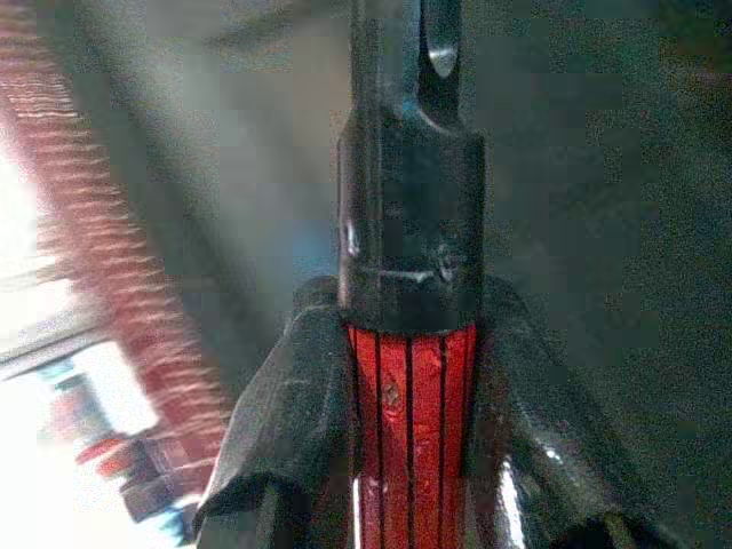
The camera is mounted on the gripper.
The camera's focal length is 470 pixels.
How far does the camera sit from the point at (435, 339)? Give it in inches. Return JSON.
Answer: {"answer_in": 2.7}
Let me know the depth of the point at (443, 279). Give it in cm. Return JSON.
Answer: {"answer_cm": 6.7}
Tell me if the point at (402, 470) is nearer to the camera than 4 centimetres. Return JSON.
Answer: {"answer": false}
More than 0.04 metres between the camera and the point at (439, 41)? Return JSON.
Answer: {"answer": true}
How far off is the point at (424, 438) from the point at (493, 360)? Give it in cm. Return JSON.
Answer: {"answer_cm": 1.7}
